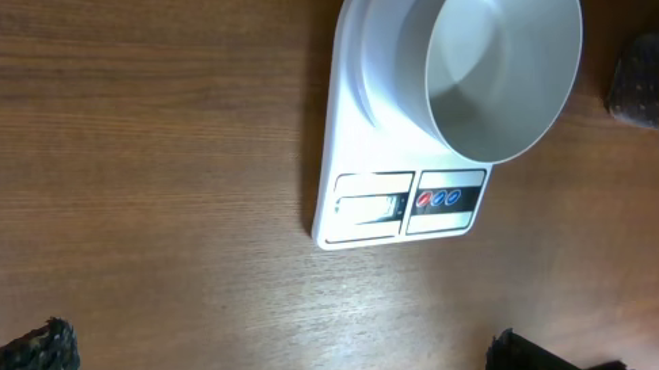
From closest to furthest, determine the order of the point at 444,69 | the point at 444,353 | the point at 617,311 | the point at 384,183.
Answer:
the point at 444,69
the point at 384,183
the point at 444,353
the point at 617,311

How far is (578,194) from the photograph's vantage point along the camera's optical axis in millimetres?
477

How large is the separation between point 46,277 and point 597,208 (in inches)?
20.63

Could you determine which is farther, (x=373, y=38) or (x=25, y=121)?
(x=373, y=38)

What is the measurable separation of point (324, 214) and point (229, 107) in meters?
0.099

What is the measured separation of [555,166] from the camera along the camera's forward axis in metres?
0.446

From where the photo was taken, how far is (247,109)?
284 millimetres

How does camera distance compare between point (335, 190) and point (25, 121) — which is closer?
point (25, 121)

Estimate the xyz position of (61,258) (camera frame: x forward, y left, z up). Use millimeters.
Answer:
(252, 163, -44)

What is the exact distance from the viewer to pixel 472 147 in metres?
0.294

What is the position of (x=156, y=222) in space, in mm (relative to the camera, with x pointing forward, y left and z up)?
(275, 112, -24)

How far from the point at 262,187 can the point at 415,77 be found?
123 millimetres

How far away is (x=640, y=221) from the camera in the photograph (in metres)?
0.549

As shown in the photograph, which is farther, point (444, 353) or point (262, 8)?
point (444, 353)

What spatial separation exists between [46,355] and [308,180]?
243 millimetres

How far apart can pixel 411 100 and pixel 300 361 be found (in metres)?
0.231

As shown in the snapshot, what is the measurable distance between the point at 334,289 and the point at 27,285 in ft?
0.715

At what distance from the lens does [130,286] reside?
27.7 cm

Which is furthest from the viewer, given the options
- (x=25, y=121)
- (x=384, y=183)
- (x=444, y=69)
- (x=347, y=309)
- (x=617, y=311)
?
(x=617, y=311)

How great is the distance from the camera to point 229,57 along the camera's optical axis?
0.884ft

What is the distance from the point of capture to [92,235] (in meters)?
0.258

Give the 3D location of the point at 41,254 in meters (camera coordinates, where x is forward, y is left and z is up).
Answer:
(0.246, 0.172, -0.041)

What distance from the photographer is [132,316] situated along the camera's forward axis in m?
0.283
